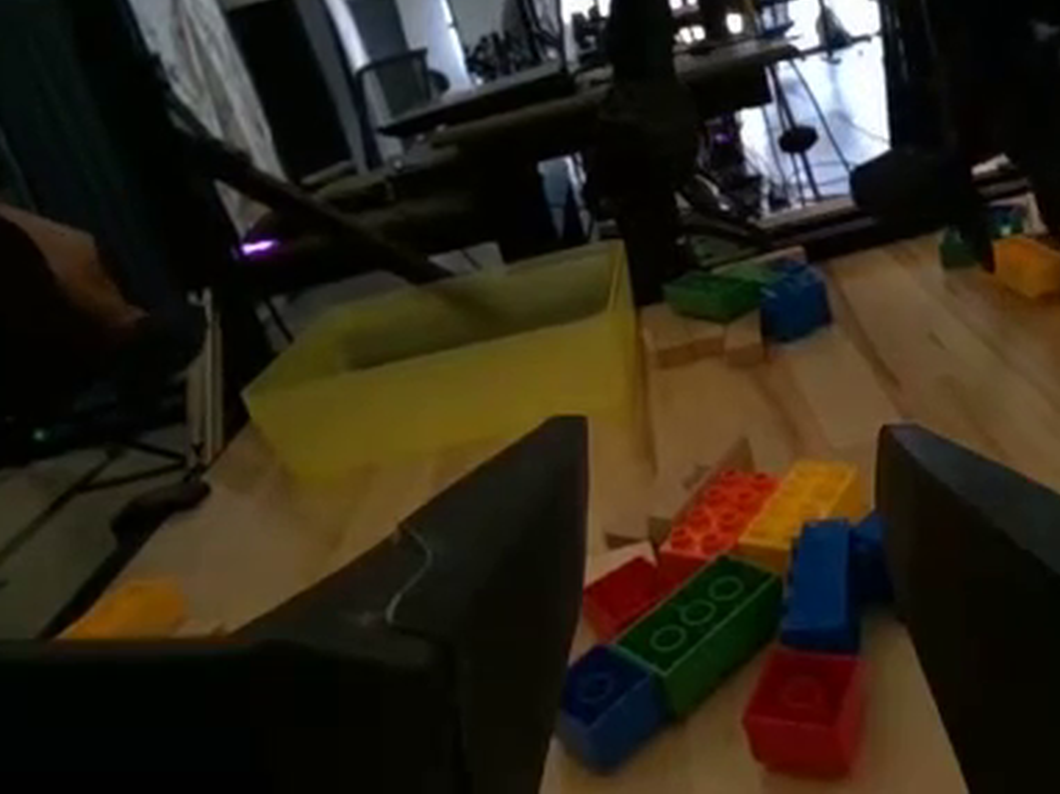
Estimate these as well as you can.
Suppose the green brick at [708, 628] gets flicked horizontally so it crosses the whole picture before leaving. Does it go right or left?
left
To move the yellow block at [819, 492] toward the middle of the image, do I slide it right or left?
left
